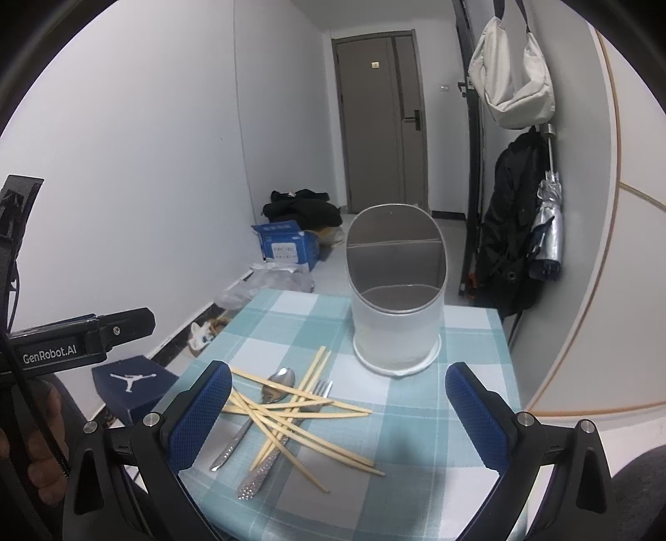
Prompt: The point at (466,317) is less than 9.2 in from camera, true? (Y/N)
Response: N

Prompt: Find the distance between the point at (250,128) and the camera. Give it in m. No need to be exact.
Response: About 1.21 m from the camera.

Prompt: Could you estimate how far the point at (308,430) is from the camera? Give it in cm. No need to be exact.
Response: Close to 24 cm.

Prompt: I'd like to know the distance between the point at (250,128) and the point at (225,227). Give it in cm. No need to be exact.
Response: approx 62 cm

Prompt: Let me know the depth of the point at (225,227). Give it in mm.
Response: About 1183 mm from the camera.

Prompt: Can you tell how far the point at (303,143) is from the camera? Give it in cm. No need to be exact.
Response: That's 180 cm.

